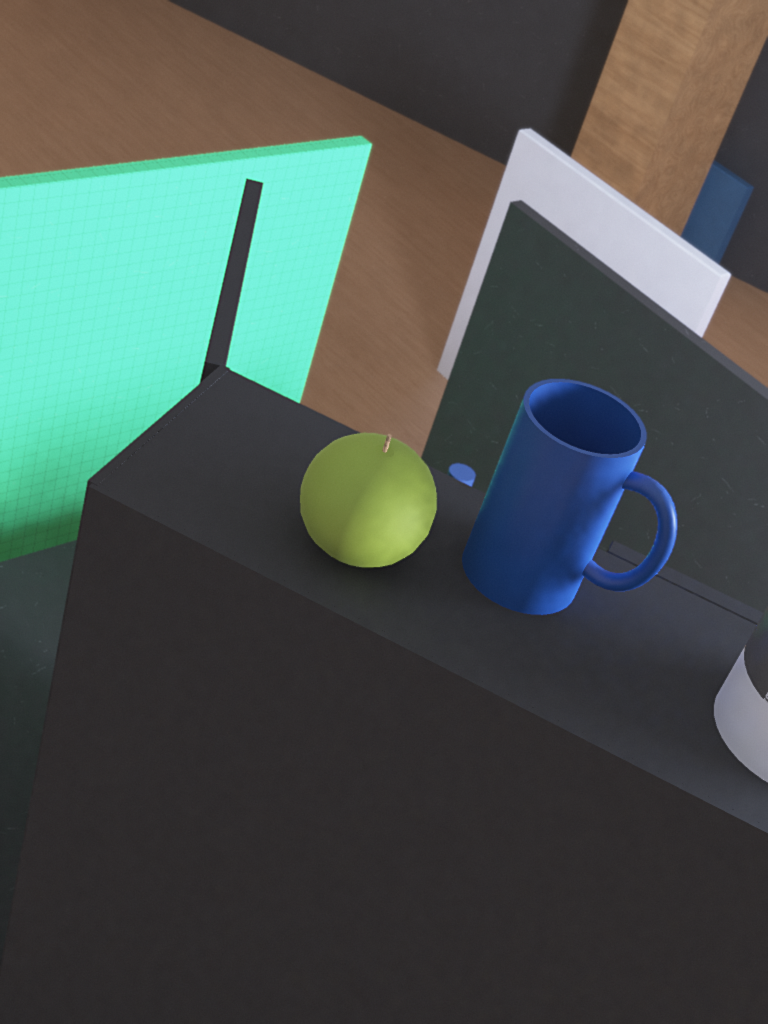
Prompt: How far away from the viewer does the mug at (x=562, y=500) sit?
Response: 2.5 feet.

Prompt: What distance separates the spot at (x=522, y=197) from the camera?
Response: 11.6 feet.

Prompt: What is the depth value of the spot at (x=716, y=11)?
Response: 13.3 feet.

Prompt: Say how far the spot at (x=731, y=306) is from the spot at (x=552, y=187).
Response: 4.5 feet.

